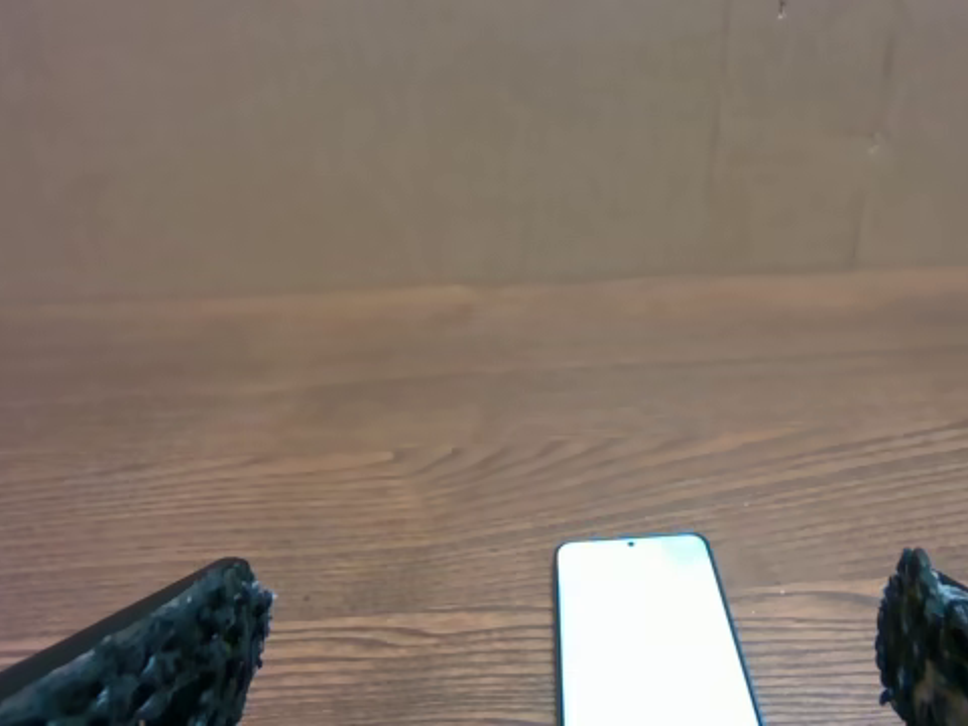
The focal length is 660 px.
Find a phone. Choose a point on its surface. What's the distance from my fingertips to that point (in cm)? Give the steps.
Where the fingertips would meet: pixel (575, 596), depth ≈ 9.5 cm
Phone: pixel (650, 654), depth ≈ 27.0 cm
Ahead = object depth - fingertip depth = 27.0 - 9.5 = 17.5 cm
Right of the fingertips ≈ 2.9 cm
Down from the fingertips ≈ 8.6 cm
Distance = sqrt(ahead^2 + right^2 + down^2) = sqrt(17.5^2 + 2.9^2 + 8.6^2) = 19.7 cm
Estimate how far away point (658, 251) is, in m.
0.626
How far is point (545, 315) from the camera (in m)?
0.562
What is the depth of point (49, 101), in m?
0.532
